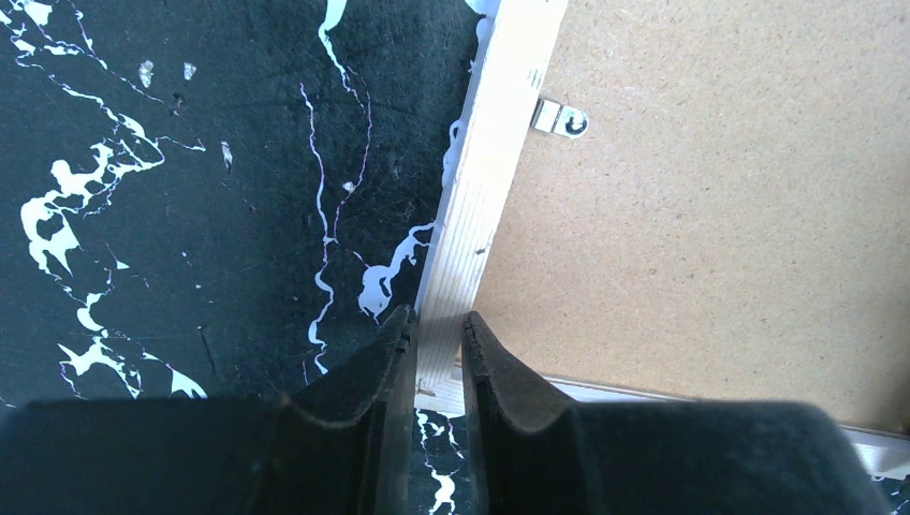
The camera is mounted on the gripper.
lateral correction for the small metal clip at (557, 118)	right
